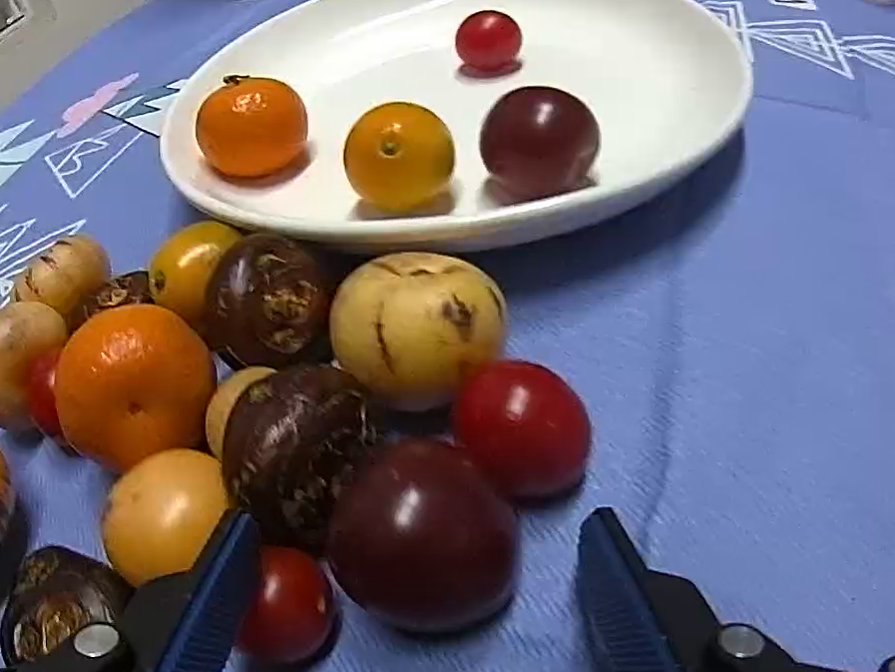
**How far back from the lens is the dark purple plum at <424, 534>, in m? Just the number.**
0.109

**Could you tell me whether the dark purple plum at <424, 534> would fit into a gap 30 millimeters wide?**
No.

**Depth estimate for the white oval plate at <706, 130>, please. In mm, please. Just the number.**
183

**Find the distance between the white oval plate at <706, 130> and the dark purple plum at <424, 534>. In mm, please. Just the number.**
166

